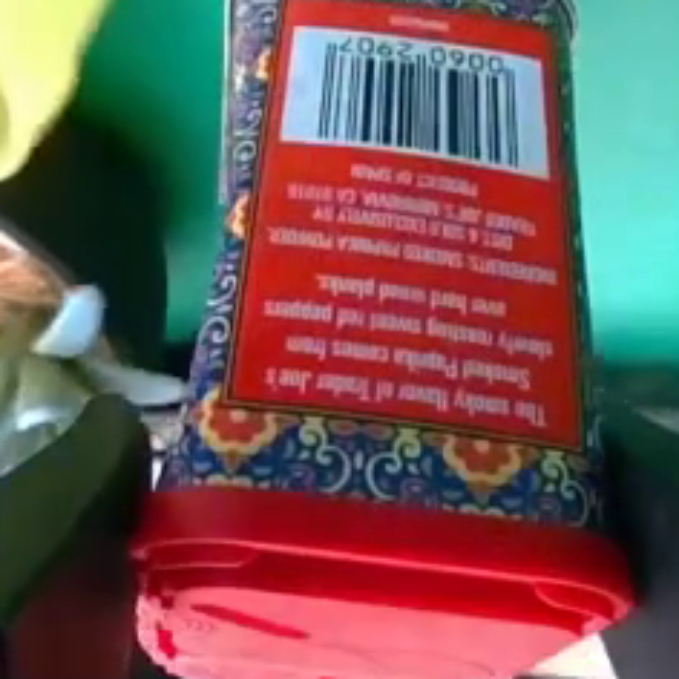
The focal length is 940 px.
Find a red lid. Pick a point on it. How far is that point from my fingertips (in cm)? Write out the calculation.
Where the fingertips would meet: at (354, 444), depth ≈ 11.0 cm
Red lid: at (320, 594), depth ≈ 7.9 cm
Ahead = object depth - fingertip depth = 7.9 - 11.0 = -3.1 cm
Right of the fingertips ≈ -0.6 cm
Down from the fingertips ≈ 0.8 cm
Total distance = √(ahead² + right² + down²) = √((-3.1)² + (-0.6)² + 0.8²) = 3.3 cm
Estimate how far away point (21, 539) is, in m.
0.070
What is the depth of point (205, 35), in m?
0.217
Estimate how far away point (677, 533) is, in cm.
7.9
